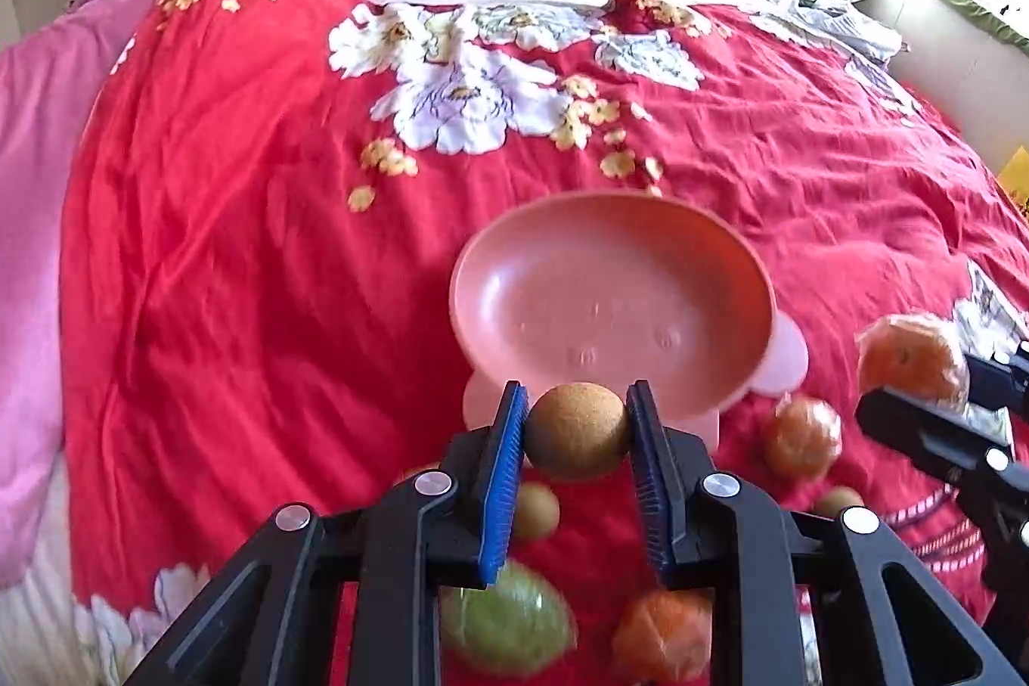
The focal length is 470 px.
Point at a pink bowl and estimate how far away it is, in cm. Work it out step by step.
Position in the image: (610, 289)
Opposite edges: (453, 271), (774, 329)
Size in pixels = √((774 − 453)² + (329 − 271)²) = 326 px
Real size ≈ 15.5 cm
Depth = focal length × real size ÷ size in pixels = 470 × 15.5 ÷ 326 = 22.3 cm
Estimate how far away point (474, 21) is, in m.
0.43
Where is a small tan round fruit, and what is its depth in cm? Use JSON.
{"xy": [576, 432], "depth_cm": 10.4}
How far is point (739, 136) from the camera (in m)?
0.34
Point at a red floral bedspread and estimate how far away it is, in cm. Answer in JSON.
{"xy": [291, 162], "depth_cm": 26.7}
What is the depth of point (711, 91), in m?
0.39
